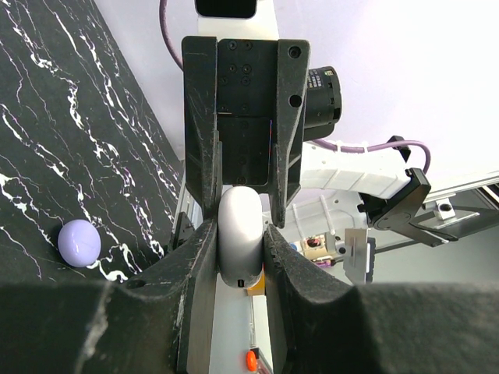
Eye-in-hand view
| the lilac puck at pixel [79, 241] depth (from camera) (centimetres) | 30.5 |
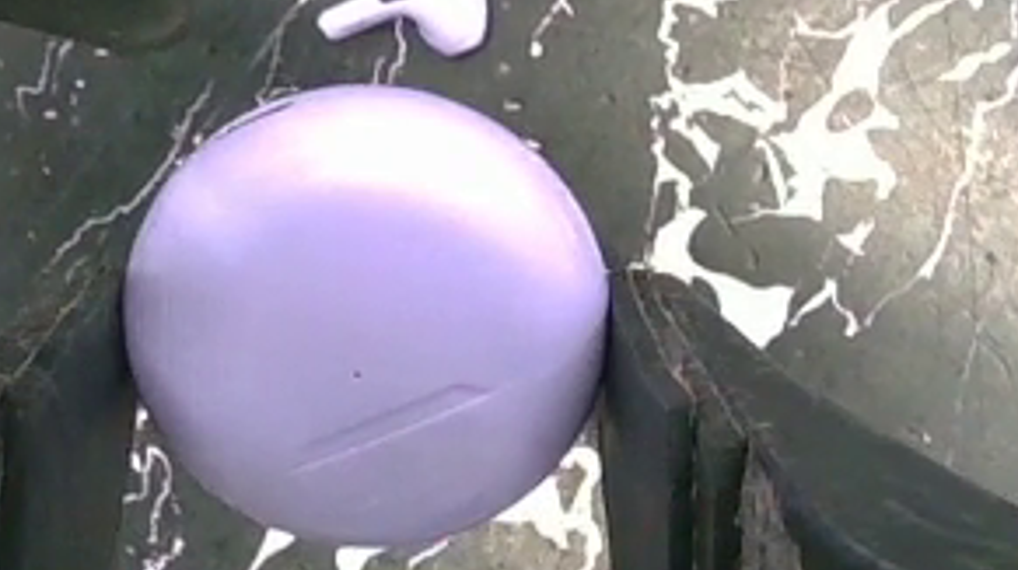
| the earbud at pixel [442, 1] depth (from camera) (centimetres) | 25.3 |
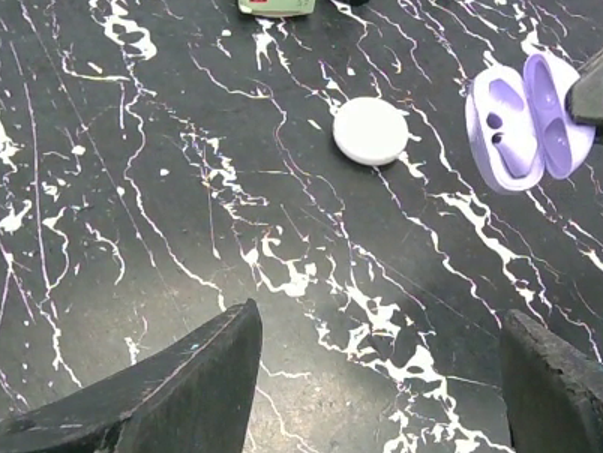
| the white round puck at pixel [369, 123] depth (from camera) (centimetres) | 38.1 |
